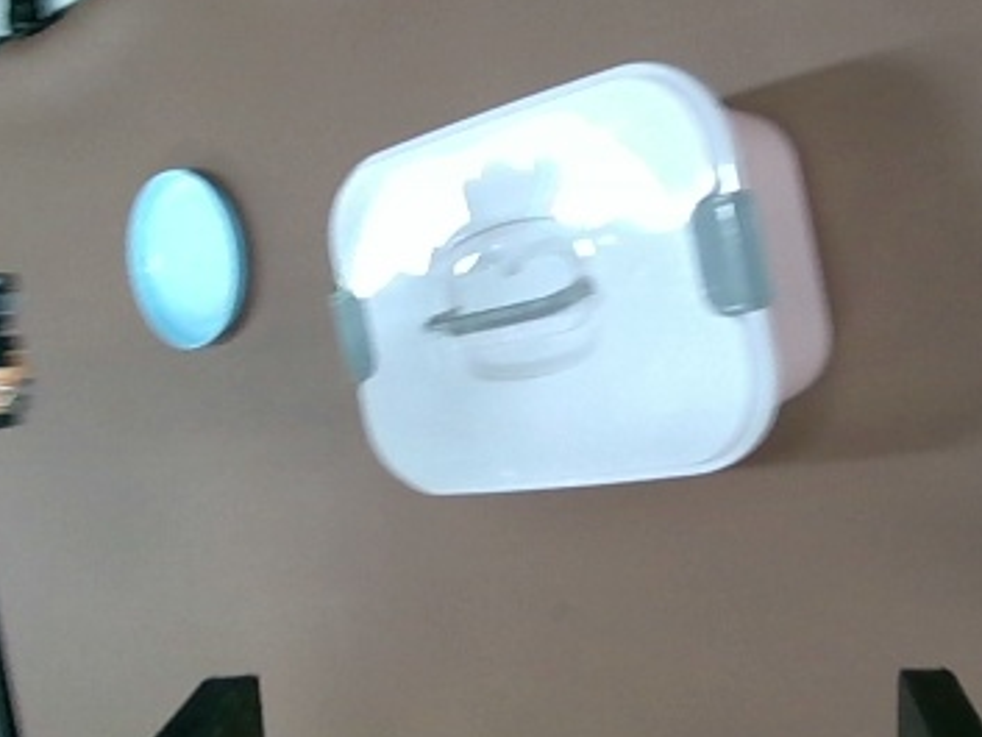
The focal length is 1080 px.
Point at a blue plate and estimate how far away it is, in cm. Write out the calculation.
Pixel: (184, 229)
Endpoints: (187, 171), (187, 349)
Span in pixels = 349 - 171 = 178 px
Real span: about 18.9 cm
Depth = focal length * real span / span in pixels = 1080 * 18.9 / 178 = 114.7 cm
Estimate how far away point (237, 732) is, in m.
0.141
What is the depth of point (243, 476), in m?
1.133
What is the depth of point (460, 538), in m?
0.957
